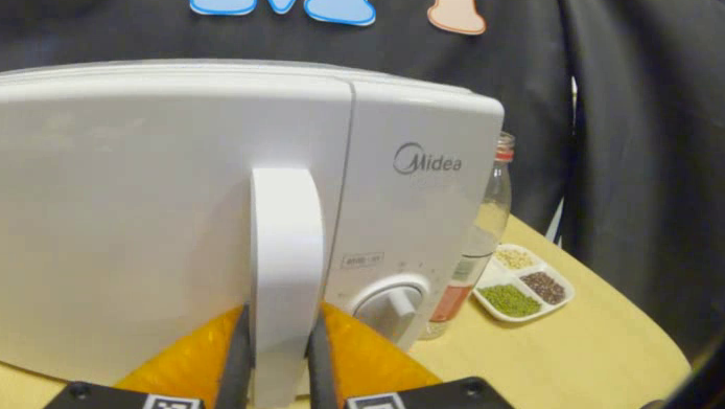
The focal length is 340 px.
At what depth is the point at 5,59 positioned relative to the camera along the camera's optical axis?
0.821 ft

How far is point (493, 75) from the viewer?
73.2 cm

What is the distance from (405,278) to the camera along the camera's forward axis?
158mm

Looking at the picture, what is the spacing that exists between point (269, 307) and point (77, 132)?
9.2cm

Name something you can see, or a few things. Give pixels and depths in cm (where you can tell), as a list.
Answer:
- clear bottle (482, 233)
- microwave (170, 213): 10.2 cm
- round dial (391, 302): 15.5 cm
- desk (579, 369)

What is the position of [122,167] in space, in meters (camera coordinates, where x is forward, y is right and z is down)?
(0.088, -0.077, -0.012)

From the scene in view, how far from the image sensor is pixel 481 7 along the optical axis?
0.660 m

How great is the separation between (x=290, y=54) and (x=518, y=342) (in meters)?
0.610

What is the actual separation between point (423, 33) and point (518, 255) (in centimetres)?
53.3

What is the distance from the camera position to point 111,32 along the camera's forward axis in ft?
1.220

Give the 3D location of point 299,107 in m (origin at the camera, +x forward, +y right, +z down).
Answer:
(0.102, -0.020, -0.036)

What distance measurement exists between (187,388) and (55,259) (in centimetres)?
8.4

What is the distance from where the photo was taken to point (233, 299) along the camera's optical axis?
129 millimetres

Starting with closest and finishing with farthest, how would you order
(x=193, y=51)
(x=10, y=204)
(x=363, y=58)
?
1. (x=10, y=204)
2. (x=193, y=51)
3. (x=363, y=58)

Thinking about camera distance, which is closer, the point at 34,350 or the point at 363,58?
the point at 34,350

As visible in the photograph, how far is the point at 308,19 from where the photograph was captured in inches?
20.59

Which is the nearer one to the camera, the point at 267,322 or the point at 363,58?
the point at 267,322

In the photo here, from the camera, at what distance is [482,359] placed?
289 millimetres
